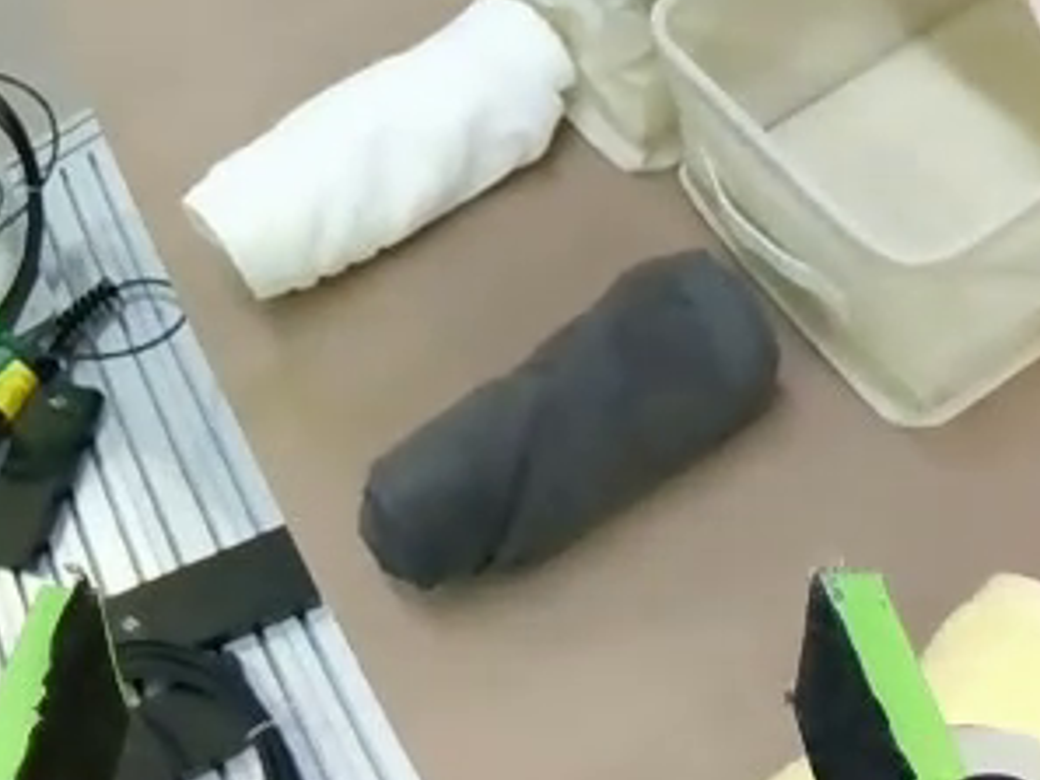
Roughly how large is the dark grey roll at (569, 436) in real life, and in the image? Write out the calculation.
True span ~ 21.3 cm
Edge pixels: (388, 572), (755, 297)
Span in the image = sqrt((755 - 388)**2 + (572 - 297)**2) = 459 px
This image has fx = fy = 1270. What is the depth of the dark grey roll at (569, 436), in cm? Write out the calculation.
Depth = focal length * true span / span in the image = 1270 * 21.3 / 459 = 58.9 cm
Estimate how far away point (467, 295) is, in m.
0.720
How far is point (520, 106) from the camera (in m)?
0.725
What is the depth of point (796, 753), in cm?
51.4
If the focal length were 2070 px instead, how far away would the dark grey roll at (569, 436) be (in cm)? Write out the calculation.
Depth = focal length * true span / span in the image = 2070 * 21.3 / 459 = 96.1 cm
